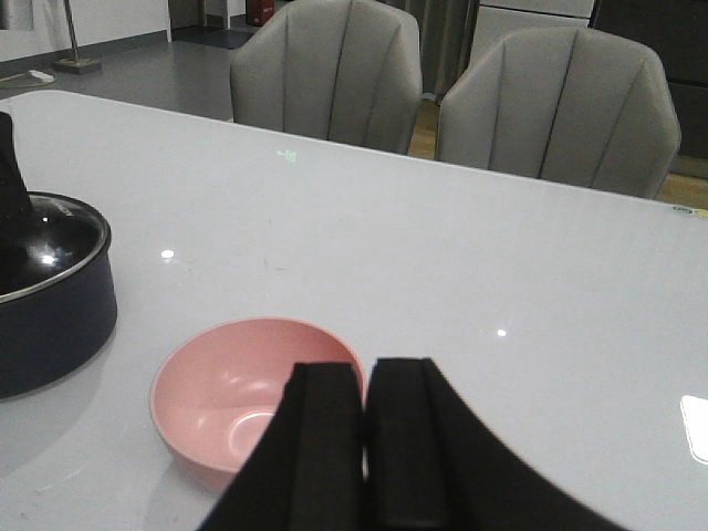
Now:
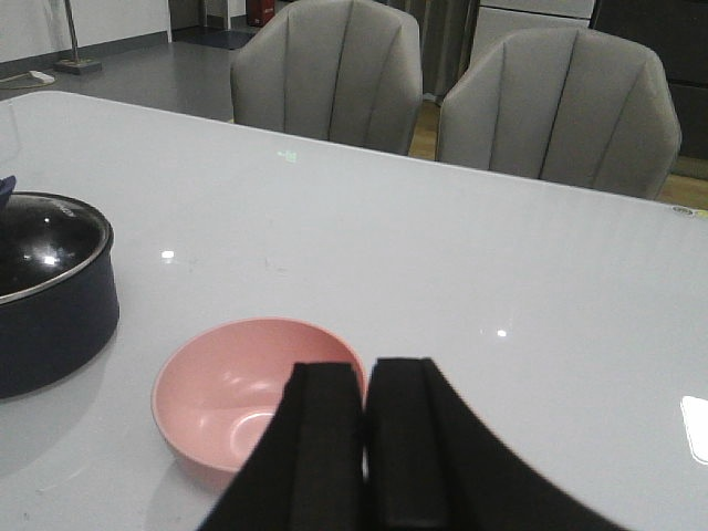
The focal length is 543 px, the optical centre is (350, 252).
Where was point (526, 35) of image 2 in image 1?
[525, 35]
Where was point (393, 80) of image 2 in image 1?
[392, 79]
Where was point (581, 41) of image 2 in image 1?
[580, 40]
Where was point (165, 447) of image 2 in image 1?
[163, 447]
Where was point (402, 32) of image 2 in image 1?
[401, 31]
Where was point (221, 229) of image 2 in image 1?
[220, 228]
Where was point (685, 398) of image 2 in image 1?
[685, 398]
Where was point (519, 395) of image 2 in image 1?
[518, 395]
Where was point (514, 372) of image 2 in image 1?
[514, 371]
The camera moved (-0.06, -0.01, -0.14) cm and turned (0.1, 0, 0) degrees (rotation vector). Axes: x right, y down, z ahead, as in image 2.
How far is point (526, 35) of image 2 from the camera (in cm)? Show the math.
Match in image 1: (525, 35)
Lens distortion: small
Without the rotation = (525, 35) rotated by (-0.1, 0, 0) degrees = (525, 36)
Disparity in x = 525 - 526 = -1 px, too small to triangulate
Estimated depth ≈ 120.0 cm
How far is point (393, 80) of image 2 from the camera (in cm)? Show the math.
Match in image 1: (392, 79)
Lens distortion: small
Without the rotation = (392, 79) rotated by (-0.1, 0, 0) degrees = (392, 80)
Disparity in x = 392 - 393 = -1 px, too small to triangulate
Estimated depth ≈ 125.9 cm
